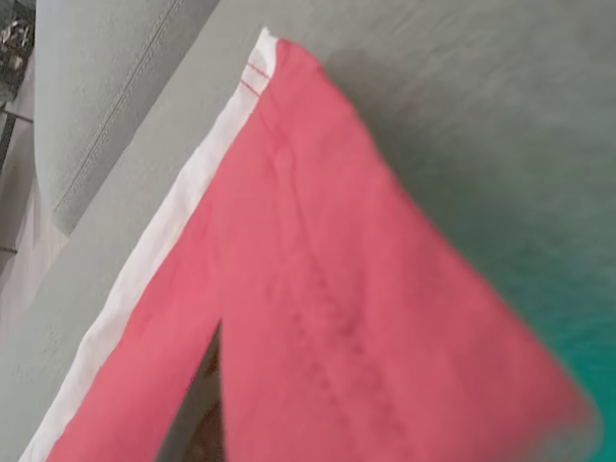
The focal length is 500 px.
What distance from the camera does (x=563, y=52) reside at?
0.346 ft

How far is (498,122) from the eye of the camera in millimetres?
111

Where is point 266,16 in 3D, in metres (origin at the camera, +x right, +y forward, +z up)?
(-0.017, 0.204, 0.085)

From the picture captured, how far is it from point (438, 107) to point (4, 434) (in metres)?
0.357

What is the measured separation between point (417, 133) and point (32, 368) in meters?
0.306

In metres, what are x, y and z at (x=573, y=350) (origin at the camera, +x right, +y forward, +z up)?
(0.046, 0.090, -0.021)

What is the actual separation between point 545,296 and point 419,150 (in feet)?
0.150

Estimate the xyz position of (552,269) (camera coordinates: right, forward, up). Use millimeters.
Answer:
(45, 96, -7)

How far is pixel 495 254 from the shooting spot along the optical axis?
0.341ft

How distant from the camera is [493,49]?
0.385 feet

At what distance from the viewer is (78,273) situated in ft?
0.971

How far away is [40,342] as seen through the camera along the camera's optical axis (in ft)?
1.047

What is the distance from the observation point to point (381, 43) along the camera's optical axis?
0.476ft

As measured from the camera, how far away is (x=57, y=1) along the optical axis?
0.601m

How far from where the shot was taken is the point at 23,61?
2.837 metres

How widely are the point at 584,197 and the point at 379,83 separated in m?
0.065

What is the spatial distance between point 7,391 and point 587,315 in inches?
15.38
